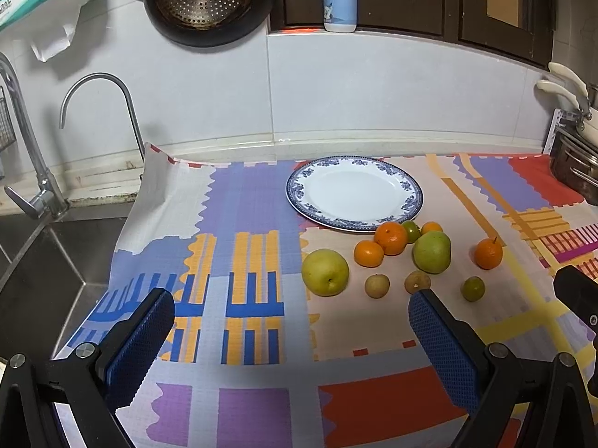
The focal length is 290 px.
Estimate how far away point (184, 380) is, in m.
0.22
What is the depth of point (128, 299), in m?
0.31
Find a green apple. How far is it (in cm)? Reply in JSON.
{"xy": [324, 268], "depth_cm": 27.8}
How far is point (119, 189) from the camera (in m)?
0.52
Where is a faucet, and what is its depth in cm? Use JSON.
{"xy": [48, 198], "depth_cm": 43.7}
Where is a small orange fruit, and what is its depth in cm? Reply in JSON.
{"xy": [391, 234], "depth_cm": 32.6}
